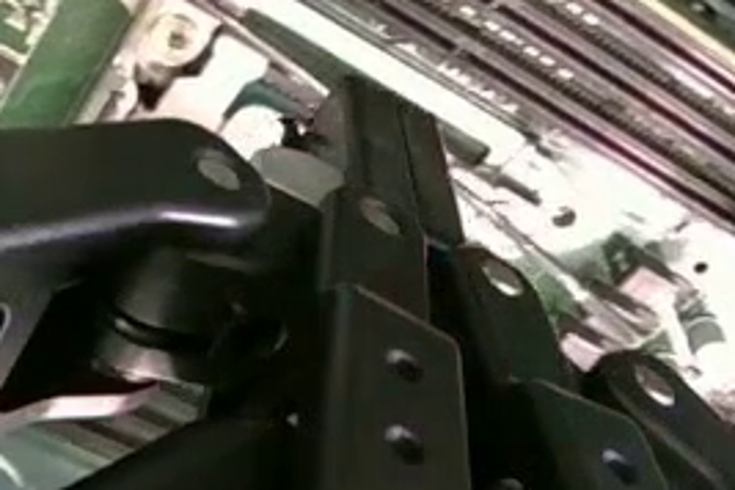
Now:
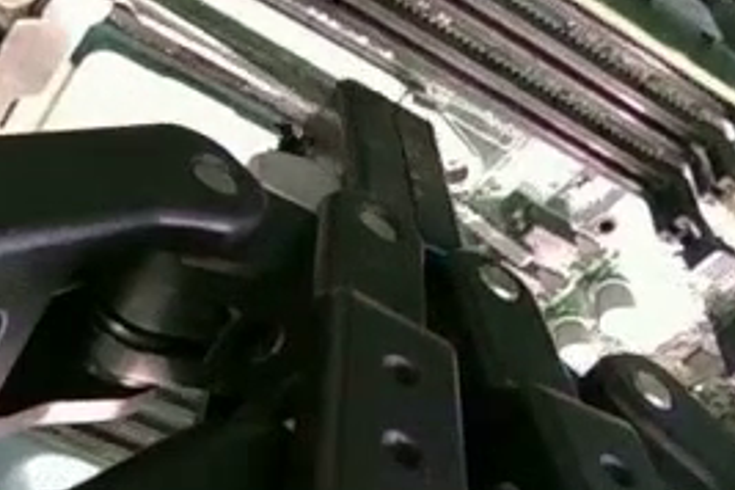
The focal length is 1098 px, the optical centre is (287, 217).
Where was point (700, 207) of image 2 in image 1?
out of view
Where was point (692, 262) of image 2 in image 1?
out of view
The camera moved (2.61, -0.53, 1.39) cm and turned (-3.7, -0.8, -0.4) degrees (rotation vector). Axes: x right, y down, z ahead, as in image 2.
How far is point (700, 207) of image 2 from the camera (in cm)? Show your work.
In image 1: out of view, so can't triangulate
Depth ≈ 18.4 cm
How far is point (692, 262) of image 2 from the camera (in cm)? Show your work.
In image 1: out of view, so can't triangulate
Depth ≈ 18.3 cm
